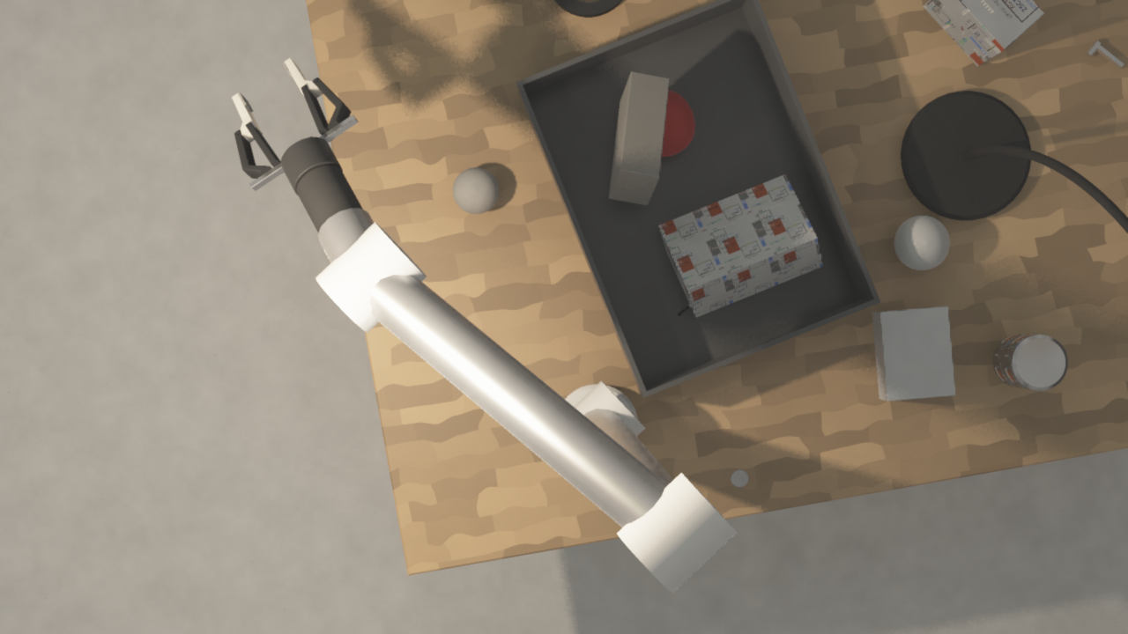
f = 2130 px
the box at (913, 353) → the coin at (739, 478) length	0.26 metres
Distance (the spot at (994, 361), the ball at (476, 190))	0.67 metres
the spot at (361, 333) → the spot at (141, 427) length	0.36 metres
